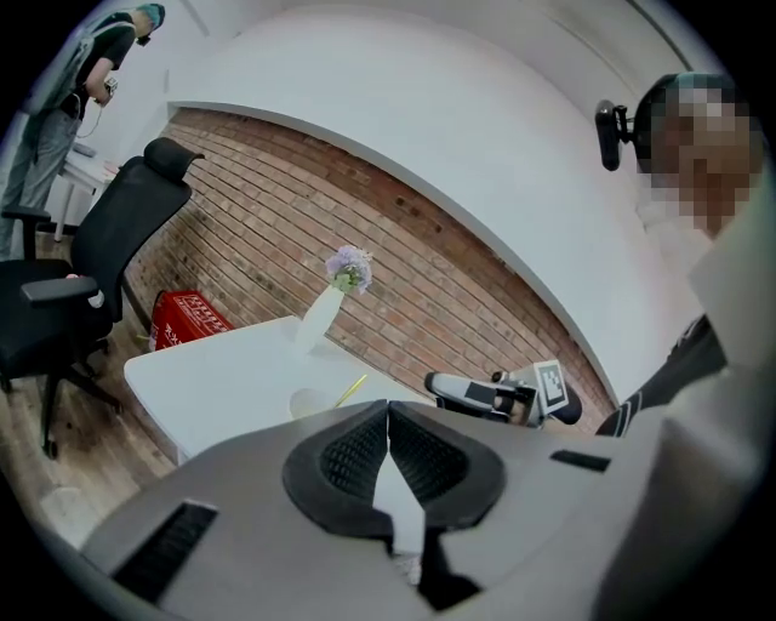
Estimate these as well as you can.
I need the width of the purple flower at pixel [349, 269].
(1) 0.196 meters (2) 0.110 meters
(2)
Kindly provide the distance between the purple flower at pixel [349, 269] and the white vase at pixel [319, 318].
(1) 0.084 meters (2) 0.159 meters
(2)
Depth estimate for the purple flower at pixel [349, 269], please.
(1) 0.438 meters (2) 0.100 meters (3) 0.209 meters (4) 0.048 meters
(1)
